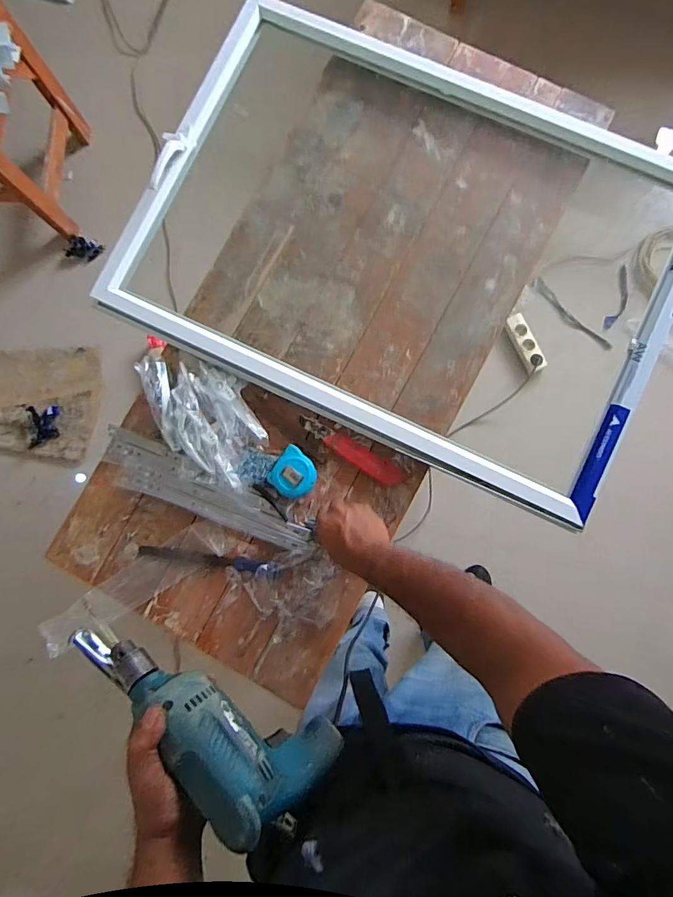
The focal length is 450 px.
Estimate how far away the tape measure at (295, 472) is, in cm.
69.8
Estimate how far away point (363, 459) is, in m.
0.690
